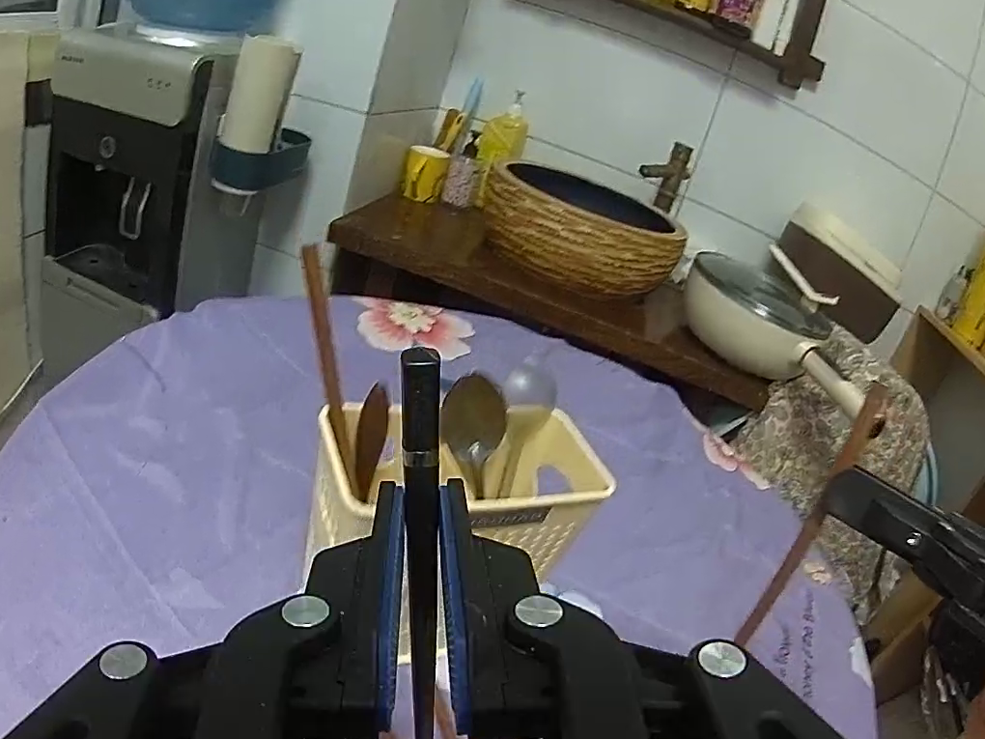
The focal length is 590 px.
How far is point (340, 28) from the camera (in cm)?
89.7
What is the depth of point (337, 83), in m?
0.94
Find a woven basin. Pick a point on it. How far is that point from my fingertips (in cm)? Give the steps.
Where the fingertips would meet: at (423, 499), depth ≈ 13.1 cm
Woven basin: at (577, 233), depth ≈ 88.8 cm
Forward = object depth − fingertip depth = 88.8 − 13.1 = 75.7 cm
Right of the fingertips ≈ 23.9 cm
Down from the fingertips ≈ -20.8 cm
Distance = √(forward² + right² + down²) = √(75.7² + 23.9² + (-20.8)²) = 82.1 cm
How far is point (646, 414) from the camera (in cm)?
65.9
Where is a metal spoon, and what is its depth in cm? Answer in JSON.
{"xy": [475, 408], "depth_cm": 30.4}
